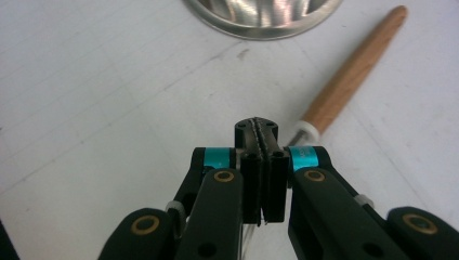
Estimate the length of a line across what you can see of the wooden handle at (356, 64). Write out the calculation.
True span ≈ 1.8 cm
Endpoints: (348, 58), (368, 75)
Span in the image = sqrt((368 - 348)^2 + (75 - 58)^2) = 26 px
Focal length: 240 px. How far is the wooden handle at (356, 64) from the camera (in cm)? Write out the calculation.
Distance from the camera = focal length * true span / span in the image = 240 * 1.8 / 26 = 16.6 cm
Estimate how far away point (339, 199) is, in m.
0.058
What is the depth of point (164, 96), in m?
0.175
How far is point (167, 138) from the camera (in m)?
0.170
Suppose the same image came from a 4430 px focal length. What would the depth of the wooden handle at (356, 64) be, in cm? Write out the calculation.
Distance from the camera = focal length * true span / span in the image = 4430 * 1.8 / 26 = 306.7 cm
